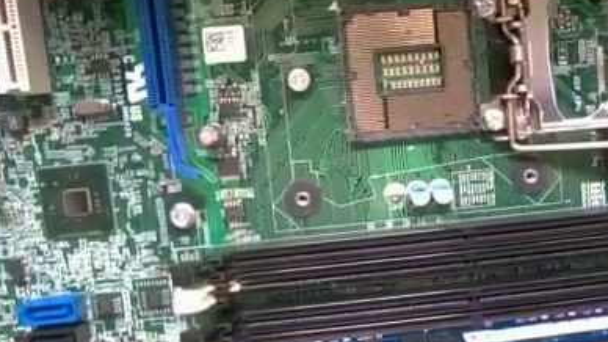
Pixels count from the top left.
Measuring x from the photo's centre, increasing to the left, is the processor socket's horizontal error positive or negative? negative
To slip past the processor socket without contact, should the gripper travel along the right or left part of the frame? left
